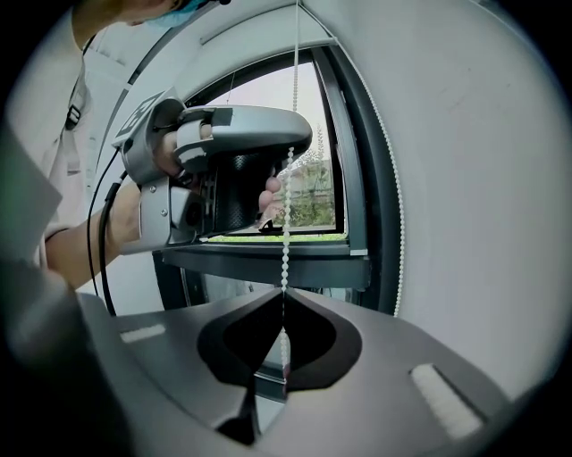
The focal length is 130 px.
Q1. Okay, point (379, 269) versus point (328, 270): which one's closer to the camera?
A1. Point (379, 269).

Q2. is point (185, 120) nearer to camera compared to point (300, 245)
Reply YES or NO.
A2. YES

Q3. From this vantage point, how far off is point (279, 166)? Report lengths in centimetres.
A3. Around 12.7 cm.

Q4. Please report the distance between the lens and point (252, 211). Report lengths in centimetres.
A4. 12.7 cm or so.

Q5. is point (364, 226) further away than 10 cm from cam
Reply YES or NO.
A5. YES

